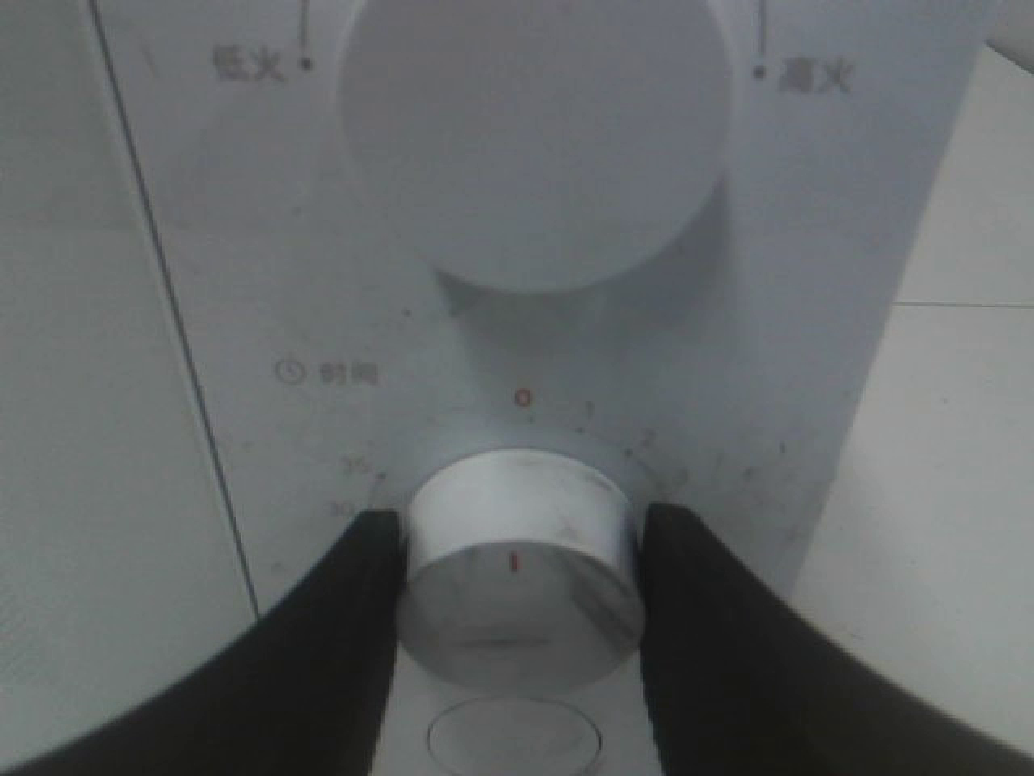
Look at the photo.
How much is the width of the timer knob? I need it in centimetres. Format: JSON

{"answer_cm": 3.1}

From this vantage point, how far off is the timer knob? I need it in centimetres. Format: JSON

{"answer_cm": 10.9}

